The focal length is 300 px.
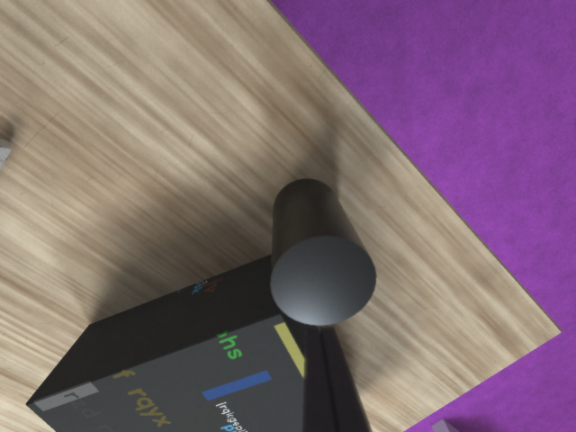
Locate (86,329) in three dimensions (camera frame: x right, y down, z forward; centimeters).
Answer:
(-15.5, 8.8, 23.4)

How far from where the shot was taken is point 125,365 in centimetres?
17.3

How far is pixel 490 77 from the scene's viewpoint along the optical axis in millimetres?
957

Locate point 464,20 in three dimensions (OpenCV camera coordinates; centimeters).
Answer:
(52.2, -57.8, 89.5)

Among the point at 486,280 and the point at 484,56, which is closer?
the point at 486,280

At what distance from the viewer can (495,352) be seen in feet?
0.88

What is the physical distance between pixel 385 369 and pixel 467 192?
102.9cm

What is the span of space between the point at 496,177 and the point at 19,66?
4.203 ft

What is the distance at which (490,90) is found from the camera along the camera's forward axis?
971 mm

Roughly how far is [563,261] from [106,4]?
1646mm

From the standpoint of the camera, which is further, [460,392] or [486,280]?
[460,392]

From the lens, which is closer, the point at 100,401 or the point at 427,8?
the point at 100,401

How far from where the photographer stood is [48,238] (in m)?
0.21

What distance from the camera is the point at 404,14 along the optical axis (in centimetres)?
88.5

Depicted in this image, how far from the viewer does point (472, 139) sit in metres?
1.03

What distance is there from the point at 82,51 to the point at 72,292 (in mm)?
169

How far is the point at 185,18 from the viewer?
0.17 m
